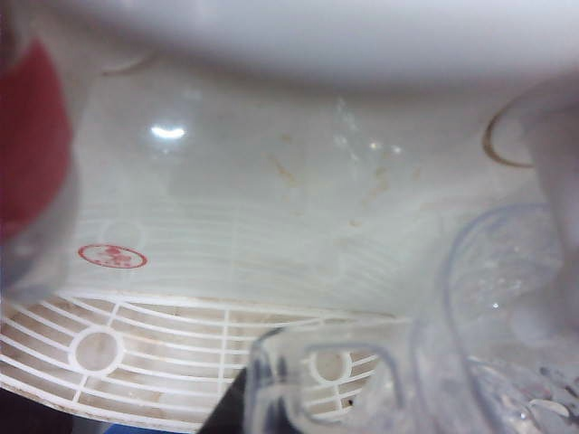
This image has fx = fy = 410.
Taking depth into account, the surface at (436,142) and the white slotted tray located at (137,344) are 175 millimeters apart.
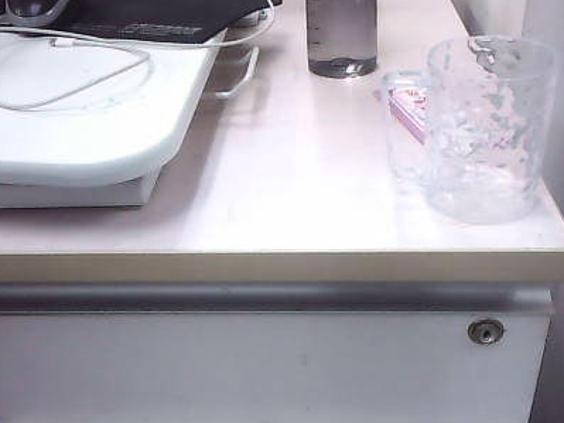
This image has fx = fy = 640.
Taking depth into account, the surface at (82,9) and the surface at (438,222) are 448 millimeters apart.
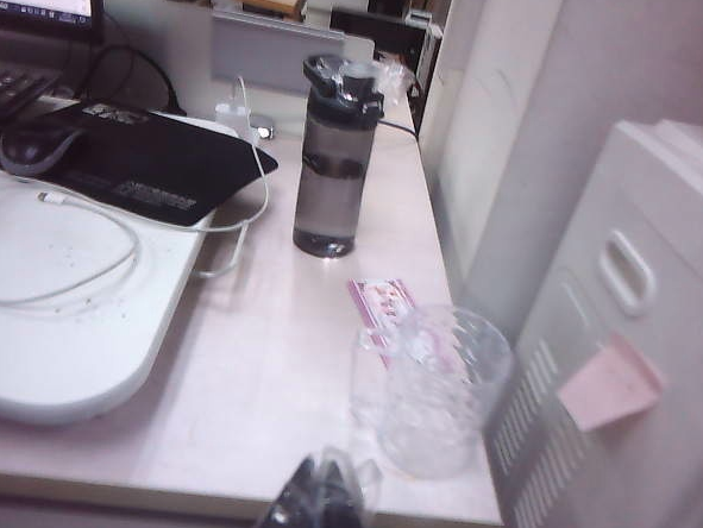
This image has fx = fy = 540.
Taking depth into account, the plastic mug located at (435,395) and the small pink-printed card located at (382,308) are 195 millimeters apart.
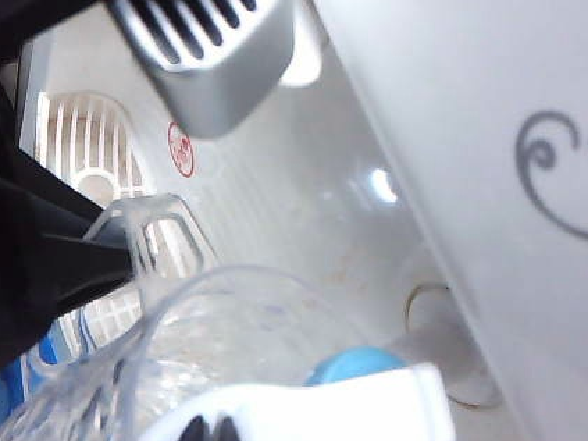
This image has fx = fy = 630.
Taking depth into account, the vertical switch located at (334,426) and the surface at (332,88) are 99 millimeters apart.
